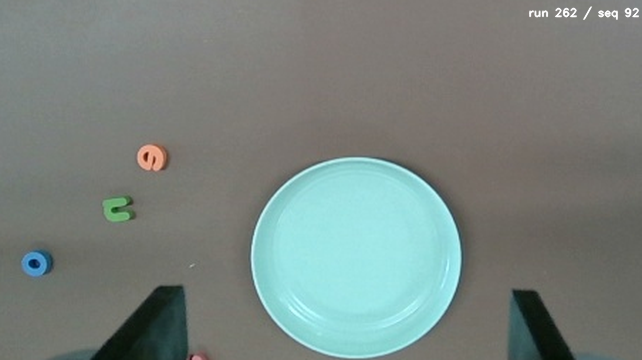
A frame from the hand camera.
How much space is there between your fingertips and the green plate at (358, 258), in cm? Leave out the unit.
38.3
